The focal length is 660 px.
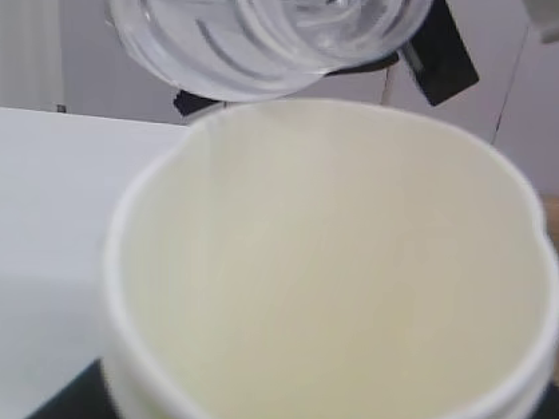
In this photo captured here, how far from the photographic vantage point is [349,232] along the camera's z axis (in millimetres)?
127

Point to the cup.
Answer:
(330,342)

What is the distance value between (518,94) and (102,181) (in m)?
1.697

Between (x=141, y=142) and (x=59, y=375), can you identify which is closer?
(x=59, y=375)

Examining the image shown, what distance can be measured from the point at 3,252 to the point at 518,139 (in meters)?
1.867

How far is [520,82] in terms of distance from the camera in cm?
186.4

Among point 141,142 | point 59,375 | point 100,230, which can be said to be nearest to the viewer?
point 59,375

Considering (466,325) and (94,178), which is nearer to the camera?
(466,325)

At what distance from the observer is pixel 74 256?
351 millimetres

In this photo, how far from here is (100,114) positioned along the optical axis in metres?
1.596

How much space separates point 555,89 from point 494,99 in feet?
0.649

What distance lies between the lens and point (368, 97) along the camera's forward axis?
5.684ft

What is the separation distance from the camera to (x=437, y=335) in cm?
11.5

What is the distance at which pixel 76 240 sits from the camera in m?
0.364

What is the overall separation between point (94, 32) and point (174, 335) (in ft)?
4.829

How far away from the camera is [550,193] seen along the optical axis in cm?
214.0

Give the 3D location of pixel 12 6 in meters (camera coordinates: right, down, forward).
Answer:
(-0.493, -0.377, 1.235)

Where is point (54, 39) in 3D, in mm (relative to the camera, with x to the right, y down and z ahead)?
(-492, -372, 1454)
